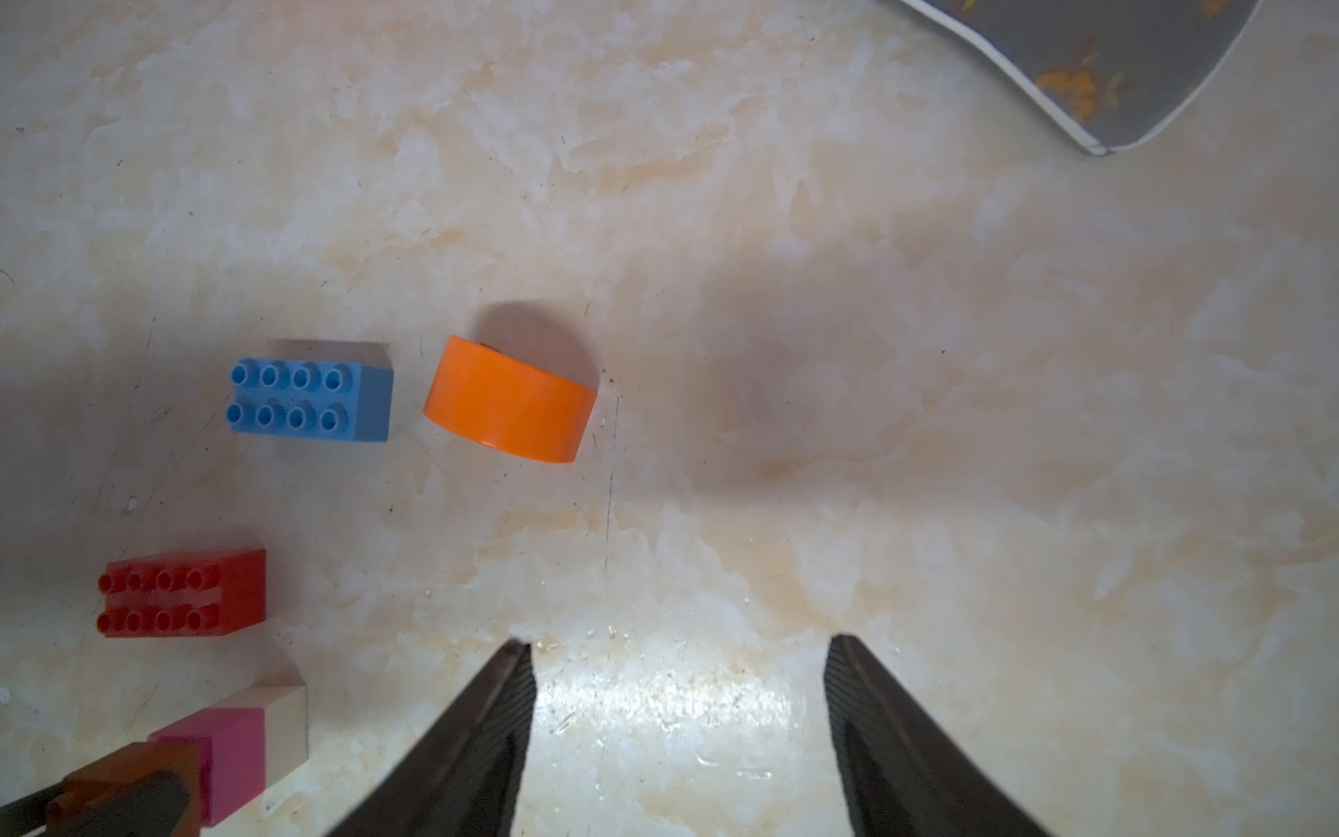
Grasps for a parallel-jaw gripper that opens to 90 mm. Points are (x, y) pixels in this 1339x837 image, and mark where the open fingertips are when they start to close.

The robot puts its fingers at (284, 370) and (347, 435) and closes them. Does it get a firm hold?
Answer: No

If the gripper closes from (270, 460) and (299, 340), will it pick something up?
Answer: Yes

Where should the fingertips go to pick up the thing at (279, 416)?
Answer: [[315, 463], [326, 342]]

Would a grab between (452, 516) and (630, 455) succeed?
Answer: No

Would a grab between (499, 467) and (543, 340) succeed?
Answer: Yes

